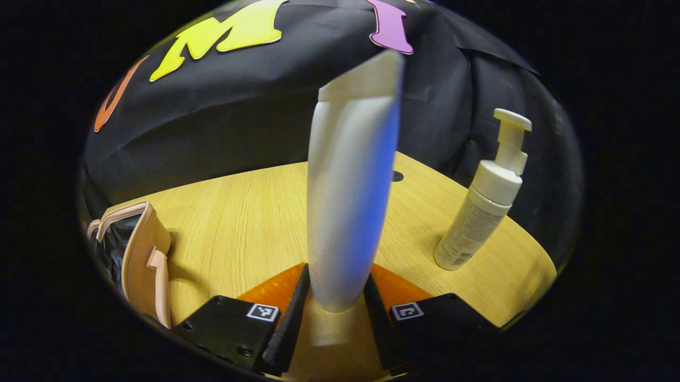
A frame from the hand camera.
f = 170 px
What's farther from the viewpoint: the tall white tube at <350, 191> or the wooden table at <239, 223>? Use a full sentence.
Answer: From the camera's viewpoint, the farther of the tall white tube at <350, 191> and the wooden table at <239, 223> is the wooden table.
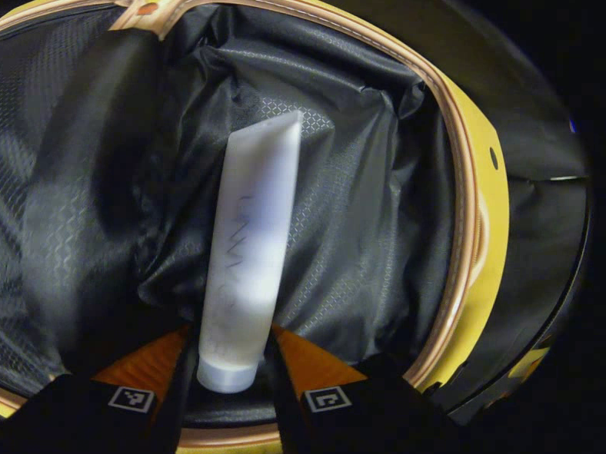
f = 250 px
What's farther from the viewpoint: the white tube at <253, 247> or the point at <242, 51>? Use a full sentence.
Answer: From the camera's viewpoint, the farther of the white tube at <253, 247> and the point at <242, 51> is the point at <242, 51>.
